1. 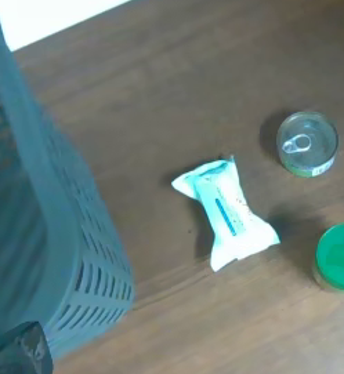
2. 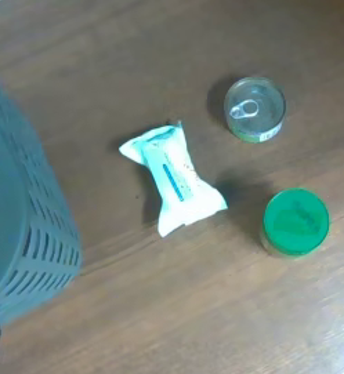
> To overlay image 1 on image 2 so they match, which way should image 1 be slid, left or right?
left
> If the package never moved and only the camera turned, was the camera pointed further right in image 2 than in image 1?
yes
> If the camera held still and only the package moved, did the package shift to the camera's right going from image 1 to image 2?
no
